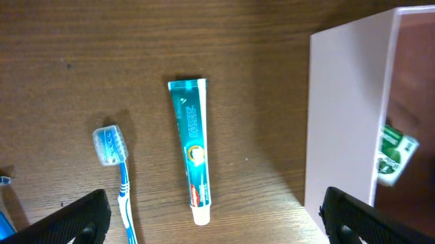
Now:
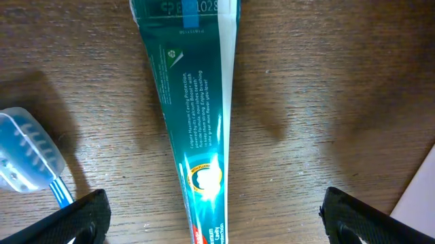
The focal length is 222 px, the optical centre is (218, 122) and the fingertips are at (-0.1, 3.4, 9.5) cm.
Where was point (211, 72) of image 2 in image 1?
[196, 105]
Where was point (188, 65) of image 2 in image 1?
[188, 103]
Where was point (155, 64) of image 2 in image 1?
[175, 103]
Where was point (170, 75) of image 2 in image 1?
[181, 107]
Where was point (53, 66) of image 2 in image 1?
[133, 107]
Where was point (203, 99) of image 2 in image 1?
[194, 116]
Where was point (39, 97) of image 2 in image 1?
[124, 121]
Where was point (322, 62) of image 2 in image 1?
[241, 101]
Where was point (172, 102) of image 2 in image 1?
[181, 117]
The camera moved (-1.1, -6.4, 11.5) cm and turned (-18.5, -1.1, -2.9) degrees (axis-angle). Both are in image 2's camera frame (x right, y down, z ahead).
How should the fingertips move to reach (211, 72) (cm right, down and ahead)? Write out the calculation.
Same point in image 1: (196, 105)
Lens distortion: small
Without the rotation = (196, 105) rotated by (18.5, 1.1, 2.9) degrees = (202, 27)
Parallax in y = 27 − 72 = -45 px
Pixels from centre = 27 − 122 = -95 px
Depth = (focal length × move down − pixels from centre × move ahead) ÷ parallax = (222 × (-6.4) − (-95) × 11.5) ÷ (-45) = (-1420.8 − (-1092.5)) ÷ (-45) = -328.3 ÷ (-45) = 7.3 cm
Right of the camera = (x − centre x) × depth ÷ focal length = (211 − 218) × 7.3 ÷ 222 = -0.2 cm
Down from the camera = (y − centre y) × depth ÷ focal length = (72 − 122) × 7.3 ÷ 222 = -1.6 cm
Offset = (right, down, depth) − fingertips = (-0.2, -1.6, 7.3) − (-0.1, 3.4, 9.5) = (-0.1, -5.0, -2.2) cm
Between the fingers? no
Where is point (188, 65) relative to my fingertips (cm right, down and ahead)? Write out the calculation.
Same point in image 1: (188, 103)
Lens distortion: small
Without the rotation = (188, 103) rotated by (18.5, 1.1, 2.9) degrees = (193, 25)
Parallax in y = 25 − 65 = -40 px
Pixels from centre = 25 − 122 = -97 px
Depth = (focal length × move down − pixels from centre × move ahead) ÷ parallax = (222 × (-6.4) − (-97) × 11.5) ÷ (-40) = (-1420.8 − (-1115.5)) ÷ (-40) = -305.3 ÷ (-40) = 7.6 cm
Right of the camera = (x − centre x) × depth ÷ focal length = (188 − 218) × 7.6 ÷ 222 = -1.0 cm
Down from the camera = (y − centre y) × depth ÷ focal length = (65 − 122) × 7.6 ÷ 222 = -2.0 cm
Offset = (right, down, depth) − fingertips = (-1.0, -2.0, 7.6) − (-0.1, 3.4, 9.5) = (-0.9, -5.4, -1.9) cm
Between the fingers? no
